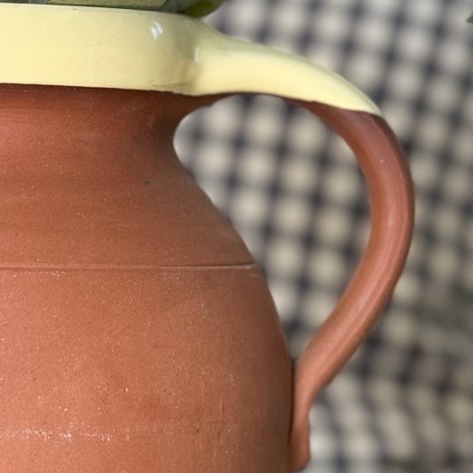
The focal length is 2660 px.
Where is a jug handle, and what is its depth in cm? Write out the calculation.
Location: (381, 186)
Edge pixels: (295, 55), (305, 466)
Apparent span = √((305 - 295)² + (466 - 55)²) = 411 px
True span ≈ 12.9 cm
Distance from the camera = focal length · true span / apparent span = 2660 · 12.9 / 411 = 83.5 cm
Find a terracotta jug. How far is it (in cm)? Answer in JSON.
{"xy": [13, 409], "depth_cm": 75.1}
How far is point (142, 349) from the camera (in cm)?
76.1
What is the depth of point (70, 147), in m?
0.793
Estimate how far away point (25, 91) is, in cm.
78.7
